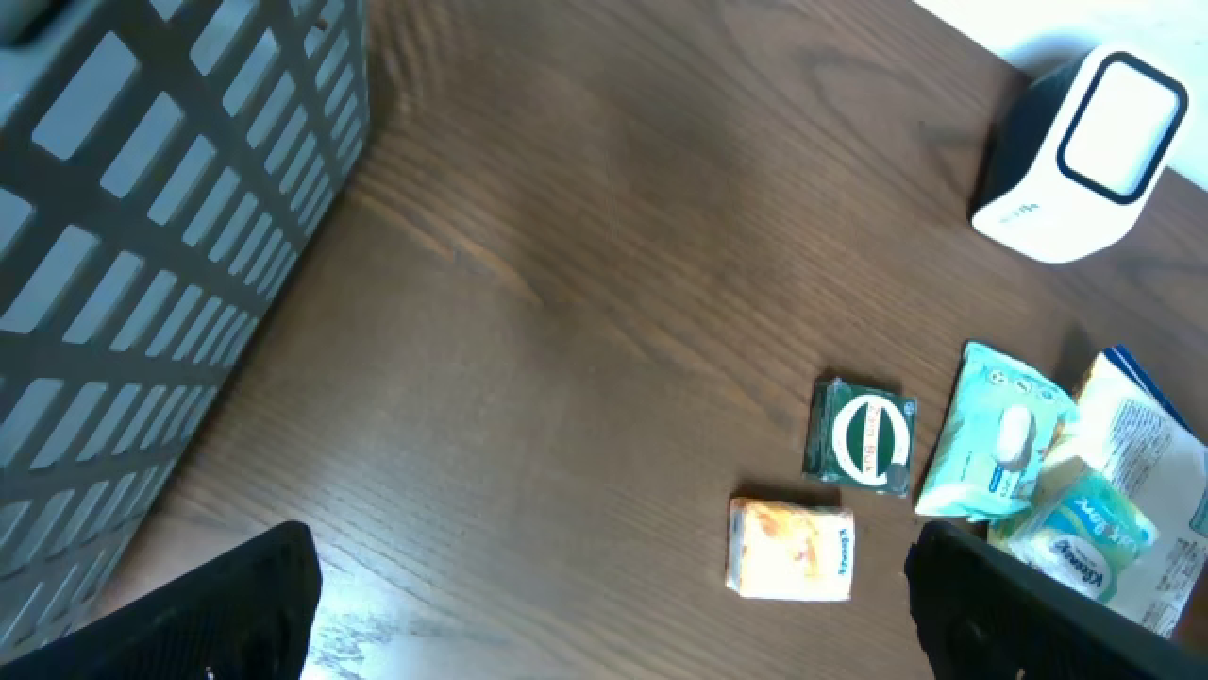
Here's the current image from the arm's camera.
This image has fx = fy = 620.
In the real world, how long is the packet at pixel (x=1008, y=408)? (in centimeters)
11.0

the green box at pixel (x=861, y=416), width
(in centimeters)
6.5

